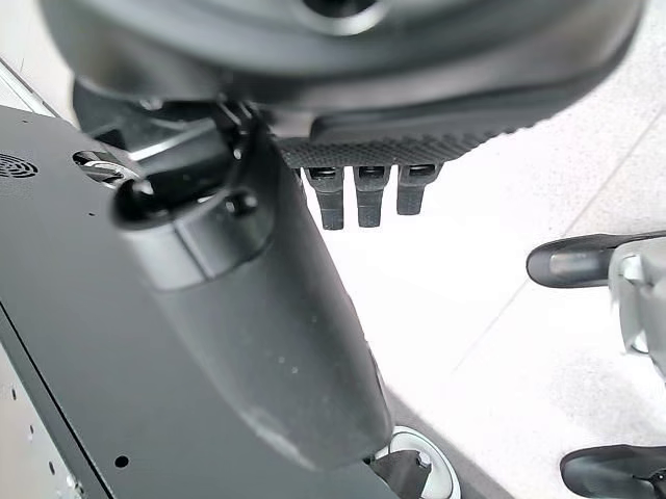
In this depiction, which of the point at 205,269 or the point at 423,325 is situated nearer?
the point at 205,269

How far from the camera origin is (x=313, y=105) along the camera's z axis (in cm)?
5.6

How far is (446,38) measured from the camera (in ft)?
0.14

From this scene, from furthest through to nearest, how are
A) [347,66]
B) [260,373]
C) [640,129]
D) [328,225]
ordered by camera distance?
[640,129] → [328,225] → [260,373] → [347,66]

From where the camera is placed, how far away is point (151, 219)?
0.06 meters

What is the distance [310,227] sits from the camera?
7.1cm

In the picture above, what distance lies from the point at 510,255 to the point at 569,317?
0.381ft

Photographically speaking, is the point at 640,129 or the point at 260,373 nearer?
the point at 260,373

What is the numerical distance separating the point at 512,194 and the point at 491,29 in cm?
48.3

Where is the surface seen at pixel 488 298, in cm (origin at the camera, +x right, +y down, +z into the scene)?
(24.4, 6.2, 48.4)

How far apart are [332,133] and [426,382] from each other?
549 mm

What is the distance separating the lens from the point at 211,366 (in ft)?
0.22

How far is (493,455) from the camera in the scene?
0.50 m

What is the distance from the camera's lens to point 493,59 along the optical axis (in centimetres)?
4.7

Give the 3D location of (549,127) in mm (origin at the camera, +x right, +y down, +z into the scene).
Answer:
(300, -181, 429)

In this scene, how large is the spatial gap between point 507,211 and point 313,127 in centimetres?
47.9

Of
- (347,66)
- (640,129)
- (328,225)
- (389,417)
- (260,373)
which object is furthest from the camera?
(640,129)

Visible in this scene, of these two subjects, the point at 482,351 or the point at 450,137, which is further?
the point at 482,351

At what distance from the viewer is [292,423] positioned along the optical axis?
78 millimetres

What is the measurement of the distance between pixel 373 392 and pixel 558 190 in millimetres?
472

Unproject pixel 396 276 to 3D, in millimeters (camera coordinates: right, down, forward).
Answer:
(115, 29, 544)

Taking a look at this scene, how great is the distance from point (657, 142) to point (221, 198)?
549 millimetres

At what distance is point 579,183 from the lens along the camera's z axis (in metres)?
0.42
